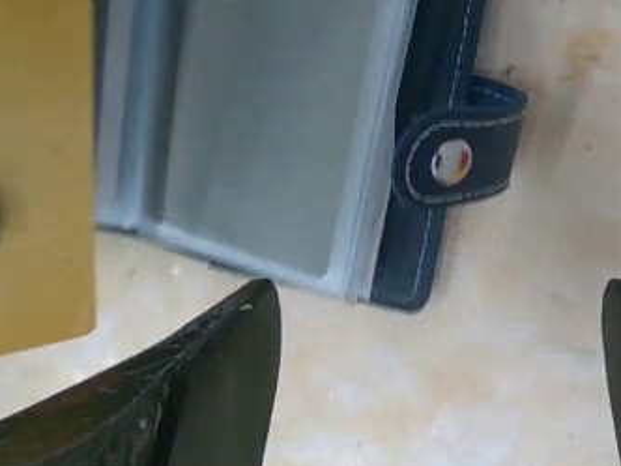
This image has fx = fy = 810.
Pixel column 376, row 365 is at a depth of 22.4 centimetres.
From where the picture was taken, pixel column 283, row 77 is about 19.3 centimetres away.
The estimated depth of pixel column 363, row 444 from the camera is 23.4 centimetres.
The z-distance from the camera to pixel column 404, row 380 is 22.3 centimetres.
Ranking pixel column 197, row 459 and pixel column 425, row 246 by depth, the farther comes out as pixel column 425, row 246.
